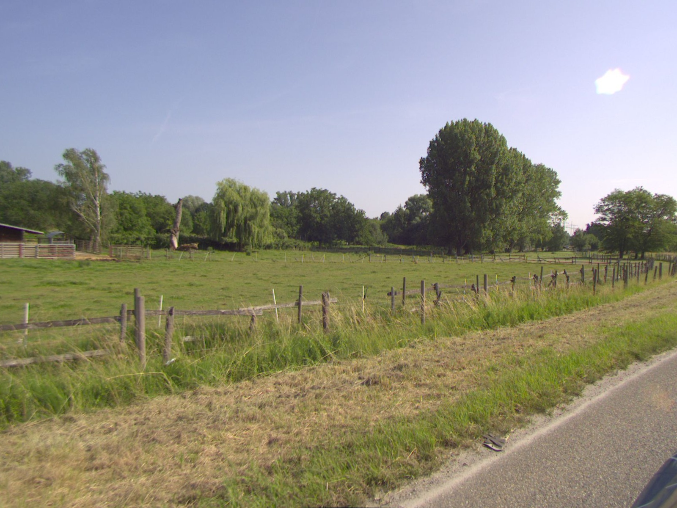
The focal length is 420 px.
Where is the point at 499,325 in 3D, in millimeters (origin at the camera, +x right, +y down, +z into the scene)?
(4324, 1849, 11198)

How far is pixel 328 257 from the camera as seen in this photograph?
72.9m

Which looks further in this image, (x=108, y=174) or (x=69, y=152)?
(x=108, y=174)

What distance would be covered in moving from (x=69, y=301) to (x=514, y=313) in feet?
63.9

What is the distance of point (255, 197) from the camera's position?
7714 centimetres

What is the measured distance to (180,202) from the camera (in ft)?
231

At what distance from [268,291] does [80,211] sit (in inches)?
1689

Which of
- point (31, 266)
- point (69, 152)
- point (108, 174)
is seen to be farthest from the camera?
point (108, 174)

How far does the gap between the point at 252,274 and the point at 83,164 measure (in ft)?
123

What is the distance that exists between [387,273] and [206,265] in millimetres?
20440

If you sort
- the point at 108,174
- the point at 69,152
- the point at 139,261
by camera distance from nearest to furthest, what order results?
the point at 139,261, the point at 69,152, the point at 108,174

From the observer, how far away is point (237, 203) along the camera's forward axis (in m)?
73.9

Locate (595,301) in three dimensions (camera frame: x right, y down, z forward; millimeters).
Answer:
(9904, 1766, 16011)

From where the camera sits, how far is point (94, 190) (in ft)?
193

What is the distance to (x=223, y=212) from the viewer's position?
72535 mm

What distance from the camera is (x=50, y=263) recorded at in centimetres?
4012

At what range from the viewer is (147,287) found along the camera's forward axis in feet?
90.2

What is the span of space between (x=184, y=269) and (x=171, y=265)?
4.45 metres

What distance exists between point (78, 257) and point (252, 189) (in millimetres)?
35749

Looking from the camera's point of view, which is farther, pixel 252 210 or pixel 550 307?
pixel 252 210

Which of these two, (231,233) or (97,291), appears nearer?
(97,291)

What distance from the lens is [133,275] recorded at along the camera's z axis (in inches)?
1388

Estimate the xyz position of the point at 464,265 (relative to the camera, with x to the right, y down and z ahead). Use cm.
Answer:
(1942, 166, 6423)
